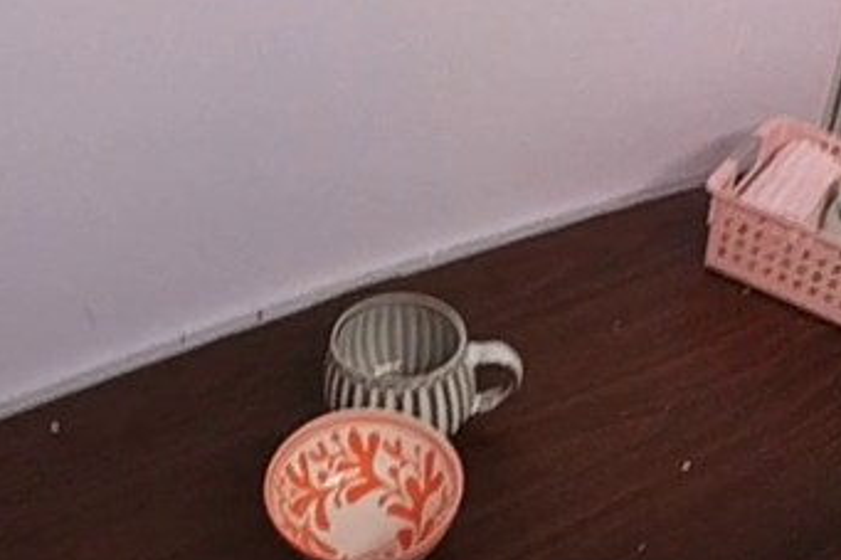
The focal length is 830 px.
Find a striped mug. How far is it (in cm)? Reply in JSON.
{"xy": [400, 351], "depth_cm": 56.9}
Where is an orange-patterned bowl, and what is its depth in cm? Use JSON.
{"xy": [363, 482], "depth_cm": 52.1}
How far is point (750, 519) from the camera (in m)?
0.525
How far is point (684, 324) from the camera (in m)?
0.668
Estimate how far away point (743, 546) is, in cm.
51.0
